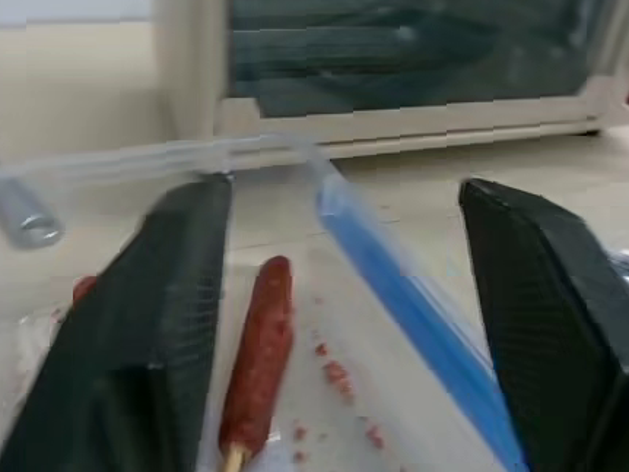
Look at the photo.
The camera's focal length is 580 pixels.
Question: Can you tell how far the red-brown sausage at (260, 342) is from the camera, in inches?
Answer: Approx. 8in

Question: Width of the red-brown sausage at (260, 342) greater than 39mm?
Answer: No

